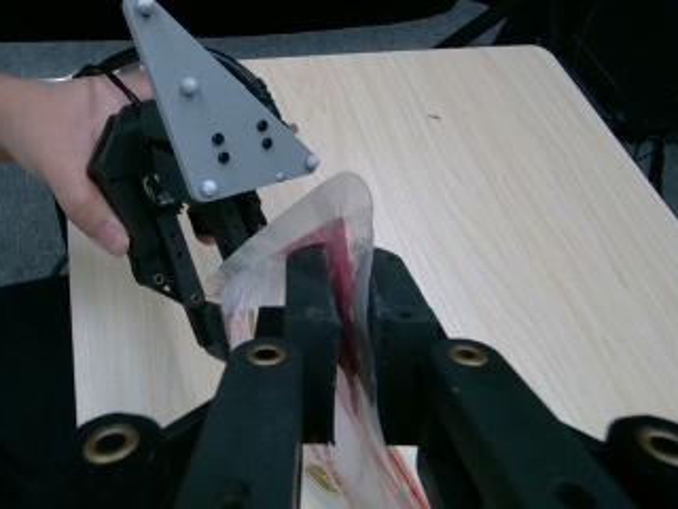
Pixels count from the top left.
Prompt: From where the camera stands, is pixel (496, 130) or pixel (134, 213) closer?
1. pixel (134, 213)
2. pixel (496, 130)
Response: 1

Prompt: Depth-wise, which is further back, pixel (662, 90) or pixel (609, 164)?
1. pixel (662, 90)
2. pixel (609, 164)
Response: 1

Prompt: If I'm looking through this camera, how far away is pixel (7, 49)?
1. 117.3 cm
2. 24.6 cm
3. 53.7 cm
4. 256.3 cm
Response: 1

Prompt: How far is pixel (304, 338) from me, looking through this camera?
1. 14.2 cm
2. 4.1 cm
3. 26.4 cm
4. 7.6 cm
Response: 4

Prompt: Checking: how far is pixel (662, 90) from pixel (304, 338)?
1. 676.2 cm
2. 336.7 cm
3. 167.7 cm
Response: 3

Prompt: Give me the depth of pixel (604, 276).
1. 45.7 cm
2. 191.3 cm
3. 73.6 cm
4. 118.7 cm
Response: 1

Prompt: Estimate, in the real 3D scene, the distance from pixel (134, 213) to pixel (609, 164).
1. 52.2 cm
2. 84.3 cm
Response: 1

